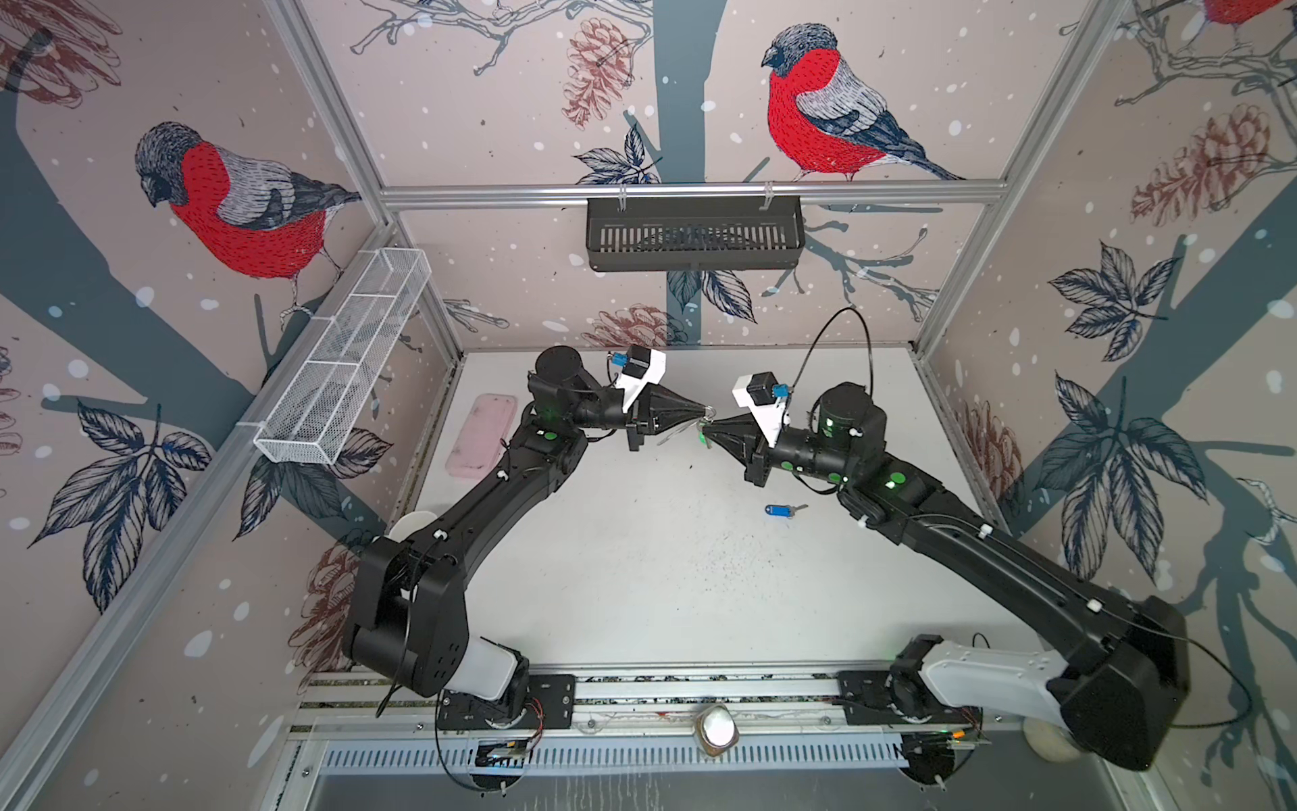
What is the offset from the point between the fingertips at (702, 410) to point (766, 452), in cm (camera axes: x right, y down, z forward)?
7.4, 5.0, -6.0
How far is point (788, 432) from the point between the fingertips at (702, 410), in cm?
11.8
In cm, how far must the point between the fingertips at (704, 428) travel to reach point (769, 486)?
11.8
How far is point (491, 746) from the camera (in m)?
0.73
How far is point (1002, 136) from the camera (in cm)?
89.2
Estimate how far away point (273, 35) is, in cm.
73.3
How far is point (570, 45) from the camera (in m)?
0.81
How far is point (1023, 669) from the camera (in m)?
0.52
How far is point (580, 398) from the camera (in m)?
0.63
